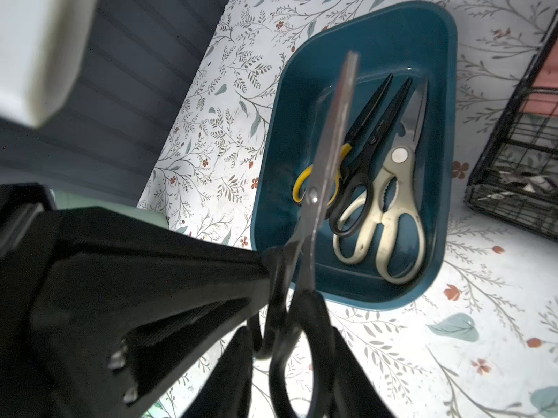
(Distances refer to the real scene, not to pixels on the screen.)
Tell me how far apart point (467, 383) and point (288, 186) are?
0.229m

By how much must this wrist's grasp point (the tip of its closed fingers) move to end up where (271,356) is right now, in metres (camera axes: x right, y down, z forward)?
(-0.008, 0.011, 0.008)

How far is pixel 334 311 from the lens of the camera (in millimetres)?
239

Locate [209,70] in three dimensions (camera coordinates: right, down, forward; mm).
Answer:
(-138, -257, 469)

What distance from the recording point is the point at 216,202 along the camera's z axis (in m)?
0.373

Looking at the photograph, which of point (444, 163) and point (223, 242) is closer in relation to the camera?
point (444, 163)

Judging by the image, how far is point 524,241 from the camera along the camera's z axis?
0.558 ft

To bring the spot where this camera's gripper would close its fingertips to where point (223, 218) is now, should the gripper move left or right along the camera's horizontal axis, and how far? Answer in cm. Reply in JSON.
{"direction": "left", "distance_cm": 8.7}

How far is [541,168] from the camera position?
171 millimetres

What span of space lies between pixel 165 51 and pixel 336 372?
595mm

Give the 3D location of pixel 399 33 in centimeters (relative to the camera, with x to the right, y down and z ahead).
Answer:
(11.0, -14.9, 20.6)

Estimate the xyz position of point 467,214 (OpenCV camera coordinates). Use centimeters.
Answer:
(16.1, 0.4, 19.3)

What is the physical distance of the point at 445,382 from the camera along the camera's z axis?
0.180m

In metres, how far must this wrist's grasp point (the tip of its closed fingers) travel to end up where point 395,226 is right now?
0.160

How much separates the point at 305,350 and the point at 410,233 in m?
0.154

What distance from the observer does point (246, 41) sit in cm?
42.3

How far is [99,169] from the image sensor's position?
481 millimetres

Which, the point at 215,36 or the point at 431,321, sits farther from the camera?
the point at 215,36

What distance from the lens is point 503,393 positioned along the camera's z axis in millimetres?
161

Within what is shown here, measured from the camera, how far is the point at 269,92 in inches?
14.16

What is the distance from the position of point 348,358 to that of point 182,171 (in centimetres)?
43.3

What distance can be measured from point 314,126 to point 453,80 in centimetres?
15.7

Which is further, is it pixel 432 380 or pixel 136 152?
pixel 136 152

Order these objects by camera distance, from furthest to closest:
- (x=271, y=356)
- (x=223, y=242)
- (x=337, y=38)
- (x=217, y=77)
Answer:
(x=217, y=77)
(x=223, y=242)
(x=337, y=38)
(x=271, y=356)

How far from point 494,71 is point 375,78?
0.342ft

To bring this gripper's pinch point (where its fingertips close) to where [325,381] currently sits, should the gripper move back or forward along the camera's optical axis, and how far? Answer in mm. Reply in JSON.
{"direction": "back", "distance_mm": 23}

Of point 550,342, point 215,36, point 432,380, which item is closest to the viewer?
point 550,342
